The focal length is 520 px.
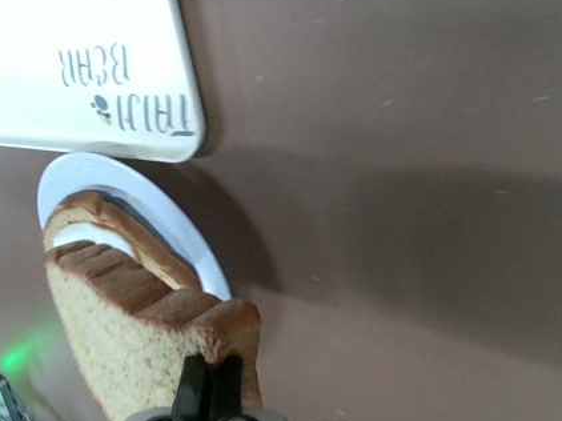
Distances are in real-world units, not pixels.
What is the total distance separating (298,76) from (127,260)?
14.7 centimetres

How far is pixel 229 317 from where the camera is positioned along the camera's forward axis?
16.1cm

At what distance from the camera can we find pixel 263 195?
0.357 metres

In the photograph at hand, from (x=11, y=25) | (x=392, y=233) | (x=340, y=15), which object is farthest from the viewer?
(x=11, y=25)

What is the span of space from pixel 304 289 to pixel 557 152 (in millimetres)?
195

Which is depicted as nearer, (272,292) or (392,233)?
(392,233)

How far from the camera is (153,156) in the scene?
379 millimetres

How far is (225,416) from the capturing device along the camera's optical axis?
0.123 meters

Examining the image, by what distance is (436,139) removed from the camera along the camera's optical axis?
0.275m

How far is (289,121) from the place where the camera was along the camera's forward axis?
1.038 ft

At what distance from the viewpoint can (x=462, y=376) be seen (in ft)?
1.135

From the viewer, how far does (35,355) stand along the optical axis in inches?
30.07

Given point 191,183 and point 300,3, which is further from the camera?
point 191,183

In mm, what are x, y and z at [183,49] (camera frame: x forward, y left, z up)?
(323, 63, 103)

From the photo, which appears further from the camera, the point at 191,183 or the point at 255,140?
the point at 191,183

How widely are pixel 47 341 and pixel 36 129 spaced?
377 millimetres

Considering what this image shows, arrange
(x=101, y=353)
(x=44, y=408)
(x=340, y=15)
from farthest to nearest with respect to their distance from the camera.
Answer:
(x=44, y=408) > (x=340, y=15) > (x=101, y=353)

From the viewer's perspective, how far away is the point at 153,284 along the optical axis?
19.9 cm

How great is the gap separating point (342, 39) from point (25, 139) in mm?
341

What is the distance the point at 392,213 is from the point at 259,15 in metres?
0.139

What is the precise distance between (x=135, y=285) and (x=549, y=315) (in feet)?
0.742

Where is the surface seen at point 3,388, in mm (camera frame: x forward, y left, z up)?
(922, 511, -328)

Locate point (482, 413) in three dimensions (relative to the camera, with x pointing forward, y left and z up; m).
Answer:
(0.353, -0.133, -0.134)
